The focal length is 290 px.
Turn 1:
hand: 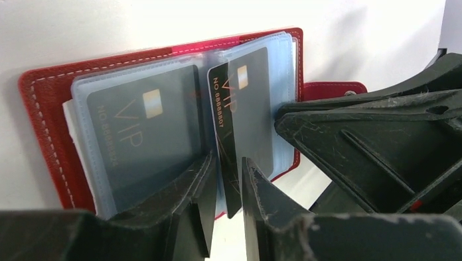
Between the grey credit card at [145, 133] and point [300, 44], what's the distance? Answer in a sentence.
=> A straight line from the grey credit card at [145, 133] to point [300, 44] would be 5.0 inches long.
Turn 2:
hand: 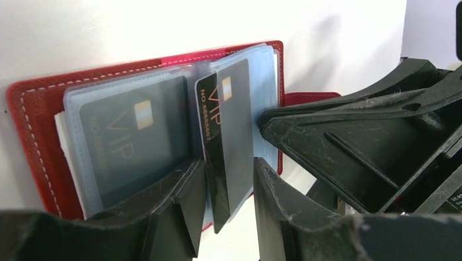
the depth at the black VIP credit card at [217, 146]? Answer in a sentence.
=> The black VIP credit card at [217, 146] appears at a camera distance of 5.8 inches.
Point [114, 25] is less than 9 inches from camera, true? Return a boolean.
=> true
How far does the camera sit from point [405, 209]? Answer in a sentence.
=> The z-distance from the camera to point [405, 209] is 6.4 inches.
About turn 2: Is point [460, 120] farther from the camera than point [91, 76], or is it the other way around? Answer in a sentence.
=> For point [460, 120] versus point [91, 76], the deeper object is point [460, 120].
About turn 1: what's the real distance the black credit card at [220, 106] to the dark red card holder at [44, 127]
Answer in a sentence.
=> The 3D distance between the black credit card at [220, 106] and the dark red card holder at [44, 127] comes to 2.8 inches.
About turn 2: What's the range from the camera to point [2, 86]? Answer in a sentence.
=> The depth of point [2, 86] is 3.4 inches.
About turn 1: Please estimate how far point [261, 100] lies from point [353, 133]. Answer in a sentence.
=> Point [261, 100] and point [353, 133] sit about 2.2 inches from each other.
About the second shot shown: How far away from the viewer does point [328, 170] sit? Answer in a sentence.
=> The camera sees point [328, 170] at a depth of 6.7 inches.
